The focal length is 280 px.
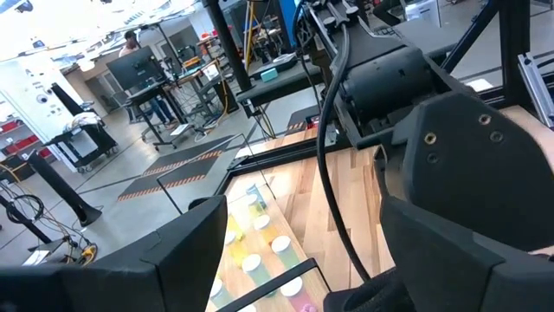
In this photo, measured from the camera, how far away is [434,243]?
7.5 centimetres

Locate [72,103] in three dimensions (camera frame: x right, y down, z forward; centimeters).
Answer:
(-349.2, -92.6, 467.4)

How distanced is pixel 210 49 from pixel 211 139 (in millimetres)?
1837

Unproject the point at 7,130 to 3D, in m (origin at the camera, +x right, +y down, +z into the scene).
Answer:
(-4.150, -0.429, 4.233)

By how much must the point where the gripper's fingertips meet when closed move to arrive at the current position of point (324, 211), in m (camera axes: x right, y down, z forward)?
(0.079, 0.087, 0.449)

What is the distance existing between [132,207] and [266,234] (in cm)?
316.4

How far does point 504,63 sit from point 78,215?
3.835 metres

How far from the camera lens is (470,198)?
122mm

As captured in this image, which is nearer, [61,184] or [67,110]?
[61,184]

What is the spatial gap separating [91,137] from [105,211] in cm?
224.2

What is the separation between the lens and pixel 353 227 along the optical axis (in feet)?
1.618

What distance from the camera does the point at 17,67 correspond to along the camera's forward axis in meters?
4.195

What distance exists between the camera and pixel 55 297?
3.6 centimetres

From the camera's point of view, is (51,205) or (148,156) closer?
(51,205)

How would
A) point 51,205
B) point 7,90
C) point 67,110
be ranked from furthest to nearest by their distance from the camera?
point 67,110
point 7,90
point 51,205

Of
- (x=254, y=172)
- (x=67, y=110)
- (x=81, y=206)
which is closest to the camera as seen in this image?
(x=254, y=172)

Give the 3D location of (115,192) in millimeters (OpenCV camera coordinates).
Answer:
(-2158, 450, 3664)

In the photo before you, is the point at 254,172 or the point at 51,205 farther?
the point at 51,205

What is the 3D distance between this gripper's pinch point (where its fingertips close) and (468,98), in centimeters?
8.9

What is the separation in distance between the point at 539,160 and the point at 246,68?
1073 millimetres

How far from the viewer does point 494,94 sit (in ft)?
2.016

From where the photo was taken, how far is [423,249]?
79 mm

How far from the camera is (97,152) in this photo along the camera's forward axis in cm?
495.5

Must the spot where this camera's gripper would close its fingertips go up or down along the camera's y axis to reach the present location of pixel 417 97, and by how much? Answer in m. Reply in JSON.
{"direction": "up", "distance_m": 0.062}

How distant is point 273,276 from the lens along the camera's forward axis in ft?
1.368

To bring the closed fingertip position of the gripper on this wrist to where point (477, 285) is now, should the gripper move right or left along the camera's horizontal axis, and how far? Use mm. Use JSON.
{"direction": "right", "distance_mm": 34}

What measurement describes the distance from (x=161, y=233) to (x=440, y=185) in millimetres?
115
